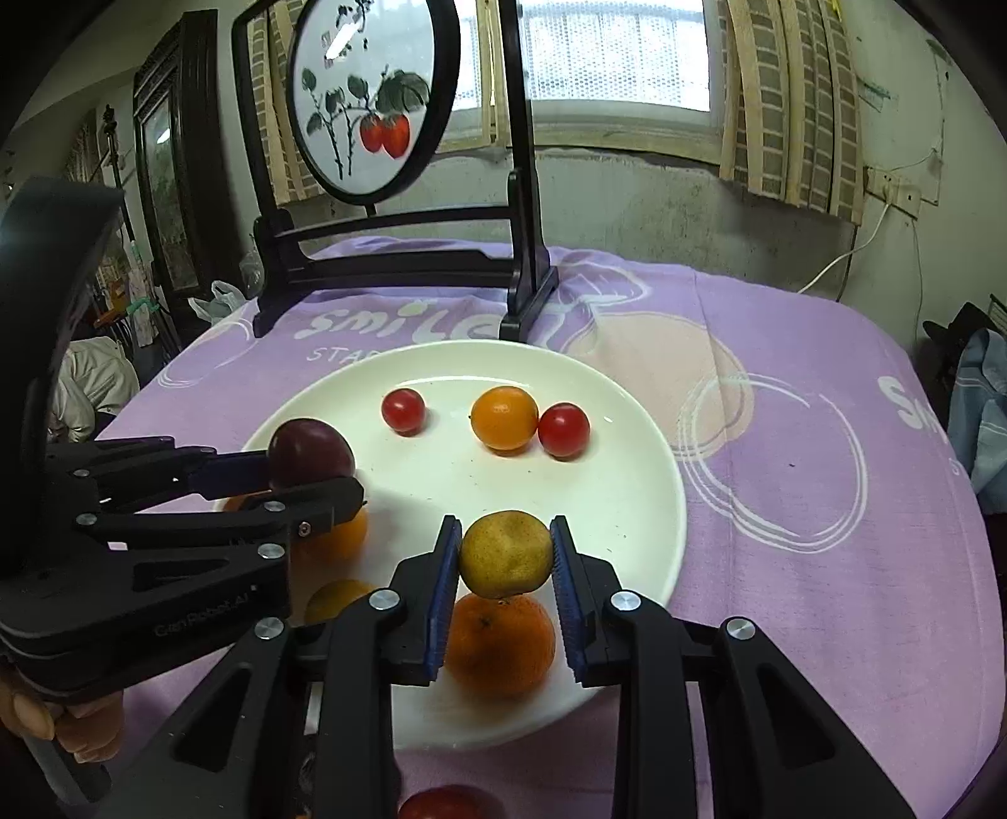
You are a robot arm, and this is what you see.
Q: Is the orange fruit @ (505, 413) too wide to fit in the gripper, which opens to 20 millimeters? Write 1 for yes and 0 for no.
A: 1
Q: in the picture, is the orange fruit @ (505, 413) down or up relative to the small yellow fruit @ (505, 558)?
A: up
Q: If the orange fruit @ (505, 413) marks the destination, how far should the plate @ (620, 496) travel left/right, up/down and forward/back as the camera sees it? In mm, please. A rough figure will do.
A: 60 millimeters left, then 43 millimeters up, then 17 millimeters forward
